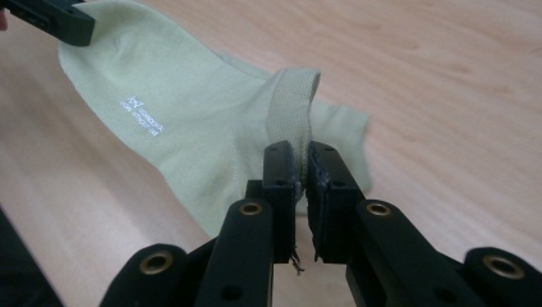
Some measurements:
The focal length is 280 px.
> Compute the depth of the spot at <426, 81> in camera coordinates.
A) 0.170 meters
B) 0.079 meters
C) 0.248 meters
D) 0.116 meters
C
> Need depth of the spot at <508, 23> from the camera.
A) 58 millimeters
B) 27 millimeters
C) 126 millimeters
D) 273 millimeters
D
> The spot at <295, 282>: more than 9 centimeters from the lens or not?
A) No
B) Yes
B
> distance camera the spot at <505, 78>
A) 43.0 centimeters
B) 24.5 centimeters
B
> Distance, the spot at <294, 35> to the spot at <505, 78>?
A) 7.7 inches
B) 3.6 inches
A
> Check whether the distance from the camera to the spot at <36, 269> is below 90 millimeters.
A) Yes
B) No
B
